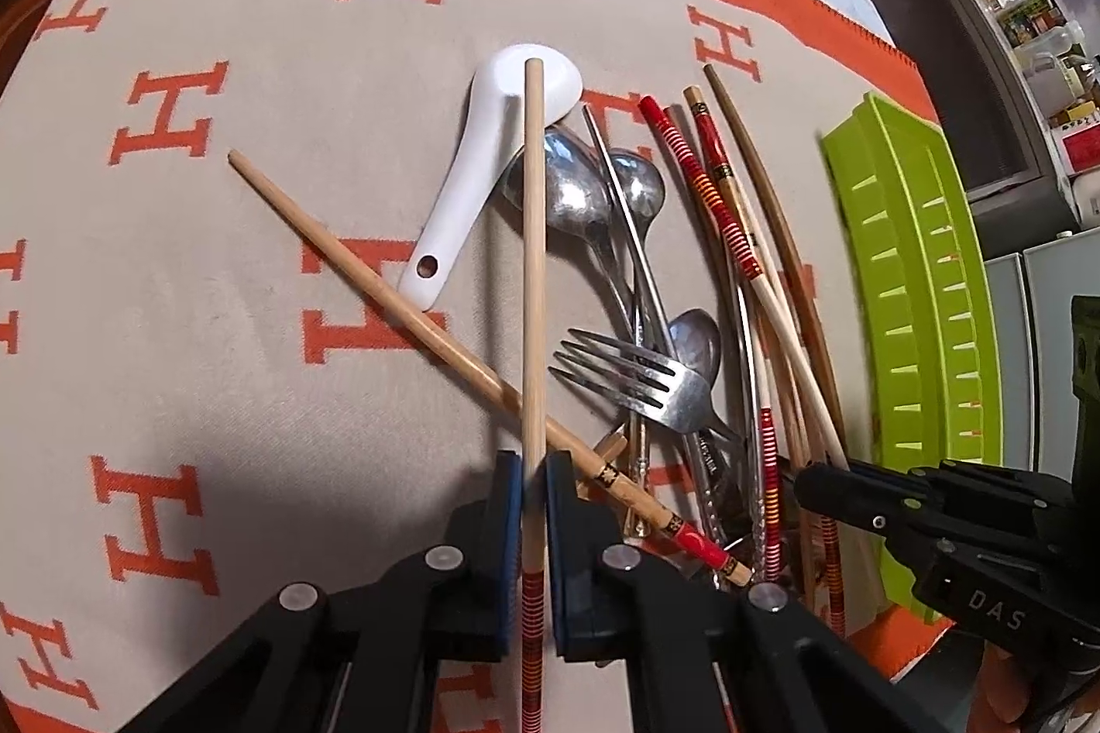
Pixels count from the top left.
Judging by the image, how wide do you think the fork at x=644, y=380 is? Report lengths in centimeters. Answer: I'd estimate 2.1 cm.
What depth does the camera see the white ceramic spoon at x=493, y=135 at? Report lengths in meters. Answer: That's 0.148 m.
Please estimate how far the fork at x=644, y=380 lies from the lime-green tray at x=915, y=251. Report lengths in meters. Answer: My estimate is 0.167 m.
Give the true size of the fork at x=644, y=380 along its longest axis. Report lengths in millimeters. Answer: It's about 60 mm long.
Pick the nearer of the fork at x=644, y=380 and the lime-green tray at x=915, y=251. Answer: It's the fork.
